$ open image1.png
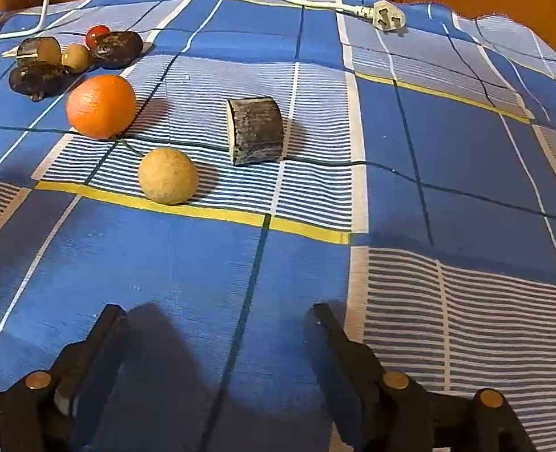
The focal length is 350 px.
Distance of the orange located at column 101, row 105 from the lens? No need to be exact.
0.16 metres.
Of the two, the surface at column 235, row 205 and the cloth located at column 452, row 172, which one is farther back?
The cloth located at column 452, row 172.
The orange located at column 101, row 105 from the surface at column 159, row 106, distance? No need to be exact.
0.05 metres.
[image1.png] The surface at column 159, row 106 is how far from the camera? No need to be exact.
0.21 metres.
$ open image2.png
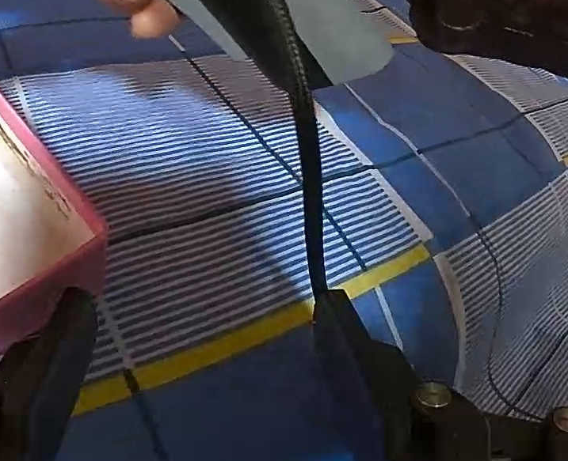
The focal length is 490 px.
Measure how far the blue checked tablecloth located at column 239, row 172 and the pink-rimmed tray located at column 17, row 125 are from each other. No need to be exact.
0.09 metres.
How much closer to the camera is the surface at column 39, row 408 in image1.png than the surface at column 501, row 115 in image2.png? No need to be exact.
0.26 metres.
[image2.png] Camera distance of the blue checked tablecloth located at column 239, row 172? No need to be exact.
0.19 metres.
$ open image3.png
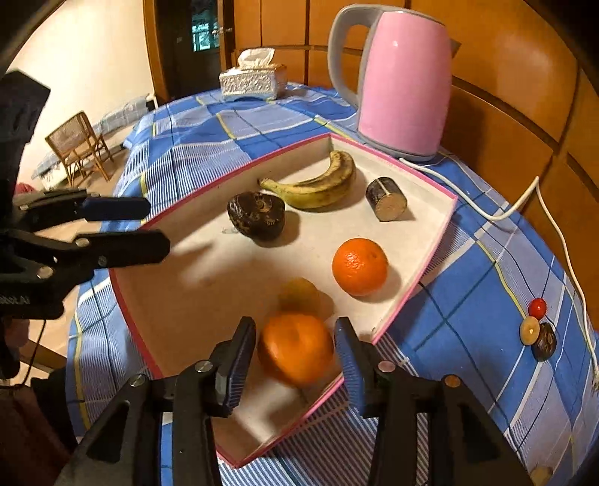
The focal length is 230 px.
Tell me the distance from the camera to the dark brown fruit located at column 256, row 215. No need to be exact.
0.17 metres.
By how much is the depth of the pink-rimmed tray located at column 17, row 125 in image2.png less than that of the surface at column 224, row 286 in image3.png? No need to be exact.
0.03 metres.
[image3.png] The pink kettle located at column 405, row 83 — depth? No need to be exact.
0.21 metres.
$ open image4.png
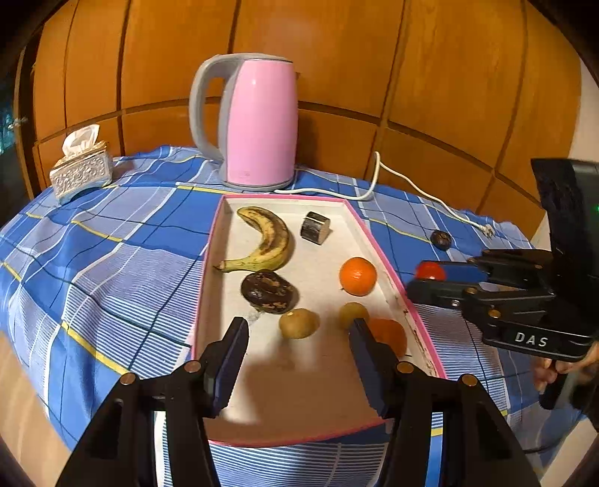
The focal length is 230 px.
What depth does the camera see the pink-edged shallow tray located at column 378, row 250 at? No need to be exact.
0.26 metres.
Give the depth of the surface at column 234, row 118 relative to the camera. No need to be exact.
0.30 metres.
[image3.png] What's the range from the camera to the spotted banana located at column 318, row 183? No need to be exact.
0.20 metres.
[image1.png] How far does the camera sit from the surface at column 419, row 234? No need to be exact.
0.16 metres.
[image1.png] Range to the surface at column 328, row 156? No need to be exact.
0.18 metres.
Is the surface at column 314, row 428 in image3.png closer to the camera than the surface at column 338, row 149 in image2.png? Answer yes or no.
Yes.
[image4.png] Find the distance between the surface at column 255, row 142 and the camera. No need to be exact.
0.33 metres.
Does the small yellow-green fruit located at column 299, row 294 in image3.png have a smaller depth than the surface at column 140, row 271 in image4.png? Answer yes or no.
Yes.
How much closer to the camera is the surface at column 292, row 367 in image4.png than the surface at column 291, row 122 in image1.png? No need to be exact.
0.03 metres.
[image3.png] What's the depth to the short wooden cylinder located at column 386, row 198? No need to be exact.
0.19 metres.
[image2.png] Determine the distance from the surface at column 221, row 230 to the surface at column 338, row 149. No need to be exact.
0.08 metres.
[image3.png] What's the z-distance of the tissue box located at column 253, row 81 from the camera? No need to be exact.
0.47 metres.
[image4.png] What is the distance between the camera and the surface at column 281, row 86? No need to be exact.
0.29 metres.
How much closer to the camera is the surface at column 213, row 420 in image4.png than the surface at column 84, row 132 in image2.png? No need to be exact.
0.06 metres.
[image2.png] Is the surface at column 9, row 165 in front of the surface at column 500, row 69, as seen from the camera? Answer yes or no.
Yes.
